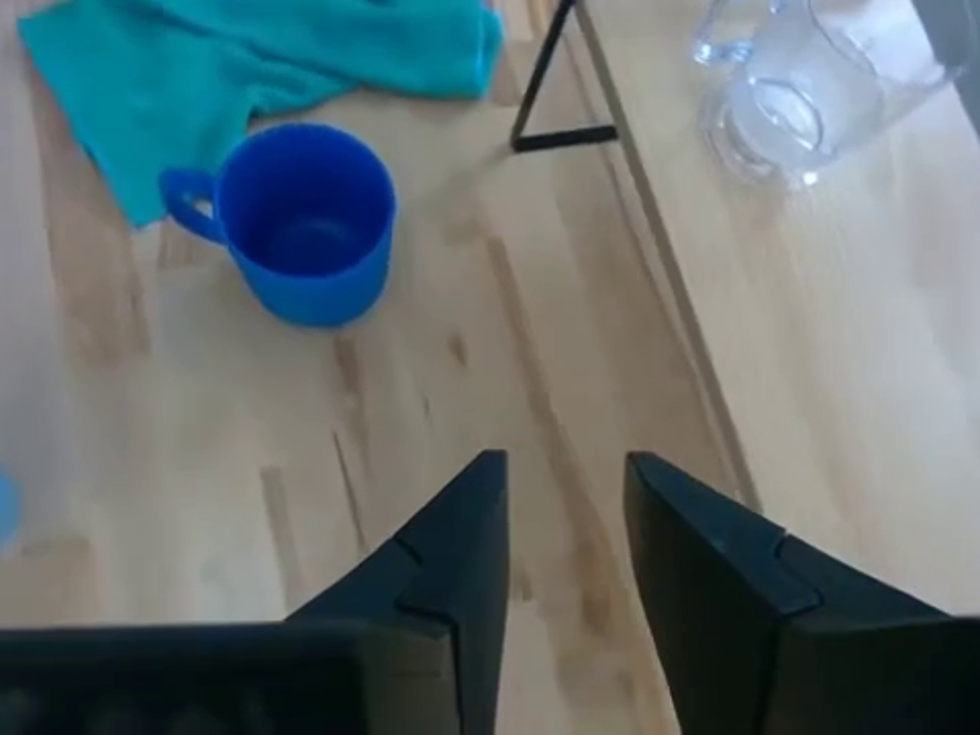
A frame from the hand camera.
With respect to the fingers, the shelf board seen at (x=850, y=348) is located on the right.
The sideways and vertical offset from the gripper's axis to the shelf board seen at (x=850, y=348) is 13.8 centimeters to the right and 4.2 centimeters down.
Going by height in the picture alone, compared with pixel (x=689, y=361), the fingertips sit lower.
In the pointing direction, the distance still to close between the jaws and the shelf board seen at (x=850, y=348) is 18.7 centimeters.
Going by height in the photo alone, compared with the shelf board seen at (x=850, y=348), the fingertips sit lower.
